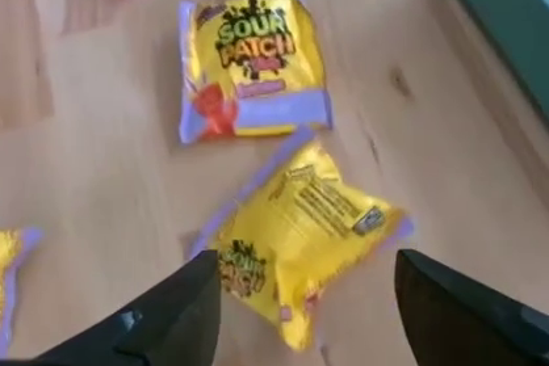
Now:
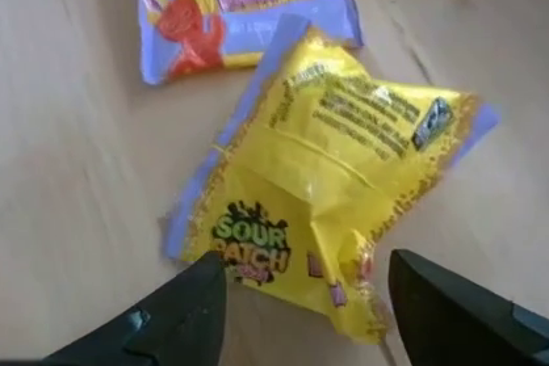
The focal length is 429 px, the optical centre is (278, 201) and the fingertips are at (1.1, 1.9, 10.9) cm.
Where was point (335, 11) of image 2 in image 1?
[316, 103]
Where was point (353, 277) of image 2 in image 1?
[299, 305]
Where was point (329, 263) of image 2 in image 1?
[283, 293]
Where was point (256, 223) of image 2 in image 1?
[248, 256]
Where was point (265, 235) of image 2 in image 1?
[252, 265]
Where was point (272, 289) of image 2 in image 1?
[248, 301]
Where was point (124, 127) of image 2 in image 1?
[163, 172]
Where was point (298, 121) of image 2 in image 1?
[284, 201]
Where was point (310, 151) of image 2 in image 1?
[286, 222]
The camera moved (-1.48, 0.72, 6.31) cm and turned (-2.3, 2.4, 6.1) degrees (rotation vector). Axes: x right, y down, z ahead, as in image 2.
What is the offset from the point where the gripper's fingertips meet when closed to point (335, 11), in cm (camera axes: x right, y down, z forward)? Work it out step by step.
Match in image 1: (316, 103)
Lens distortion: small
Corrected for the turn = (316, 103) rotated by (2.3, -2.4, -6.1) degrees = (287, 82)
Disparity in y = 82 - 11 = 71 px
Pixels from centre = 82 - 201 = -119 px
Depth = (focal length * move down - pixels from centre * move ahead) / disparity = (429 * 0.72 - (-119) * 6.31) / 71 = (308.88 - (-750.89)) / 71 = 1059.77 / 71 = 14.9 cm
Right of the camera = (x - centre x) * depth / focal length = (335 - 278) * 14.9 / 429 = 2.0 cm
Down from the camera = (y - centre y) * depth / focal length = (11 - 201) * 14.9 / 429 = -6.6 cm
Offset = (right, down, depth) - fingertips = (2.0, -6.6, 14.9) - (1.1, 1.9, 10.9) = (0.9, -8.5, 4.0) cm
Between the fingers? no
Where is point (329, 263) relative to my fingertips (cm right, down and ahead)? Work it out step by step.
Match in image 1: (283, 293)
Lens distortion: small
Corrected for the turn = (283, 293) rotated by (2.3, -2.4, -6.1) degrees = (274, 275)
Disparity in x = 274 - 329 = -55 px
Pixels from centre = 274 - 278 = -4 px
Depth = (focal length * move right - pixels from centre * move ahead) / disparity = (429 * (-1.48) - (-4) * 6.31) / (-55) = (-634.92 - (-25.24)) / (-55) = -609.68 / (-55) = 11.1 cm
Right of the camera = (x - centre x) * depth / focal length = (329 - 278) * 11.1 / 429 = 1.3 cm
Down from the camera = (y - centre y) * depth / focal length = (263 - 201) * 11.1 / 429 = 1.6 cm
Offset = (right, down, depth) - fingertips = (1.3, 1.6, 11.1) - (1.1, 1.9, 10.9) = (0.2, -0.3, 0.2) cm
Between the fingers? yes
